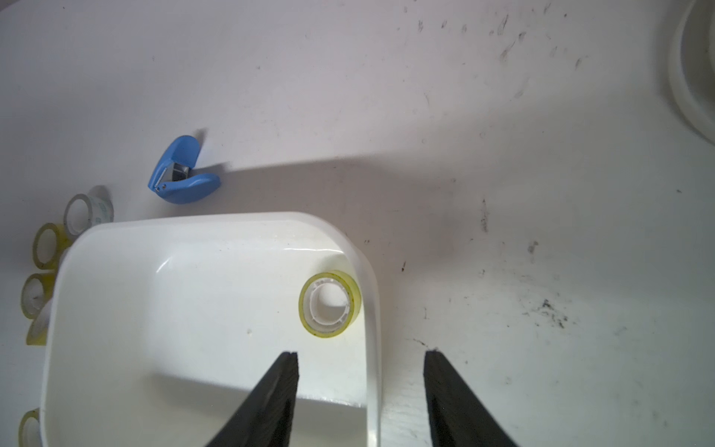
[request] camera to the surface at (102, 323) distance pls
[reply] 0.206 m
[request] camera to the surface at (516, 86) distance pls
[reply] 0.175 m
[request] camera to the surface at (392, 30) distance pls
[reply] 0.206 m
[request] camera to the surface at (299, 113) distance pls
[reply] 0.222 m
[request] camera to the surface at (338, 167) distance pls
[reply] 0.206 m
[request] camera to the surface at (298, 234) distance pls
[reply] 0.206 m
